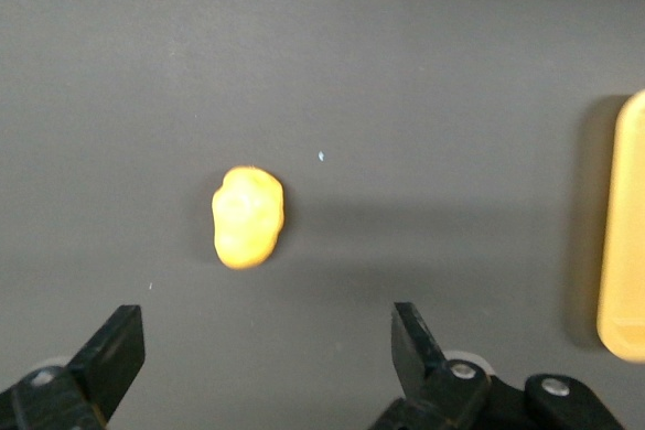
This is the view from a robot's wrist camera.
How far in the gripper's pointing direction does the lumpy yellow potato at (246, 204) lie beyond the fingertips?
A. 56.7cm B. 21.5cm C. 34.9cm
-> B.
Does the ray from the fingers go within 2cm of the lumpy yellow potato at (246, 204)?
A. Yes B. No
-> B.
